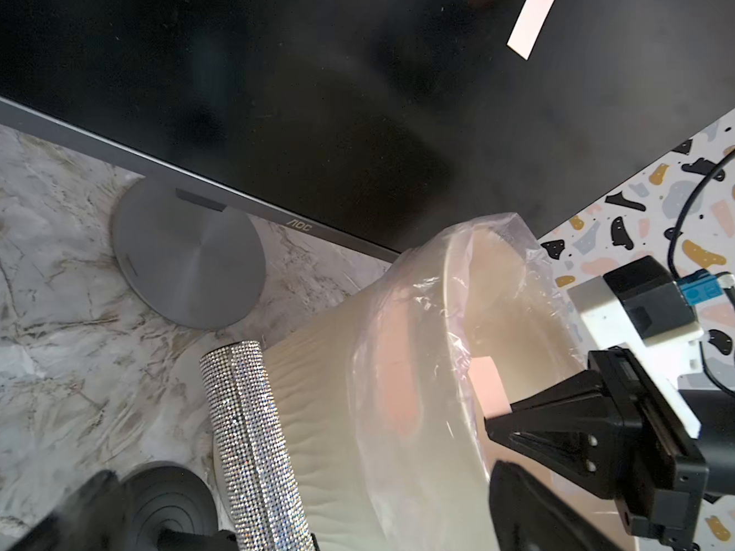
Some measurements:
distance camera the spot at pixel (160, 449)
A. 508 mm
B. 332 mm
B
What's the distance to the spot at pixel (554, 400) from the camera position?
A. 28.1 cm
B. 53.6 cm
A
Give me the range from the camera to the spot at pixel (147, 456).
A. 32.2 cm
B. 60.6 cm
A
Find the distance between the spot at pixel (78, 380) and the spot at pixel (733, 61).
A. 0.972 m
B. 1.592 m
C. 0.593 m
C
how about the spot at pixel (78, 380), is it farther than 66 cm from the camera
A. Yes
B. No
B
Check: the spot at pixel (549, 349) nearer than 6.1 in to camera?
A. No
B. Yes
A
